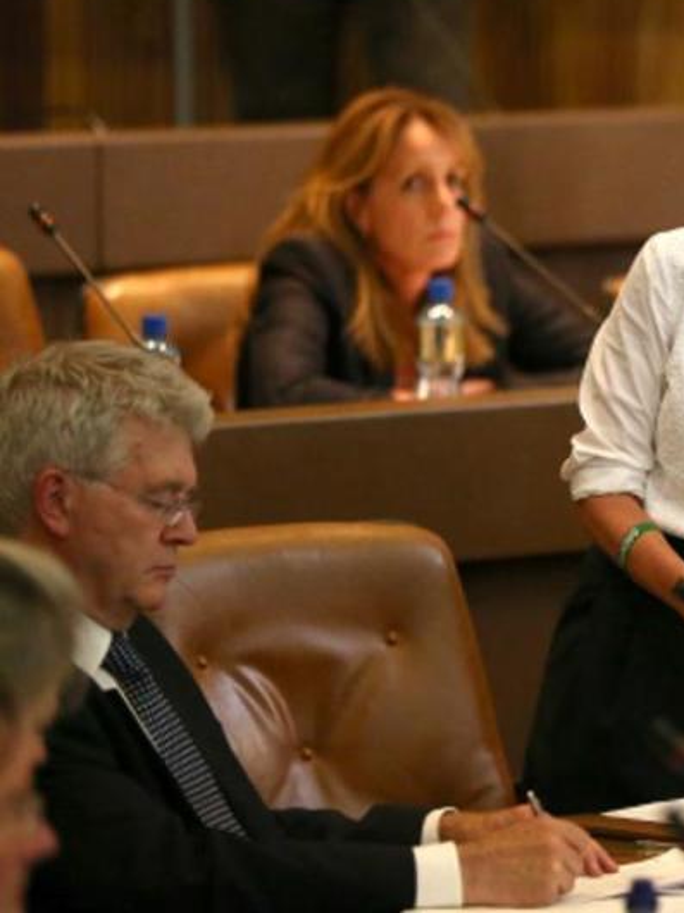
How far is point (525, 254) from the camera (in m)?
10.53
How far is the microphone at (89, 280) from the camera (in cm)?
893.0
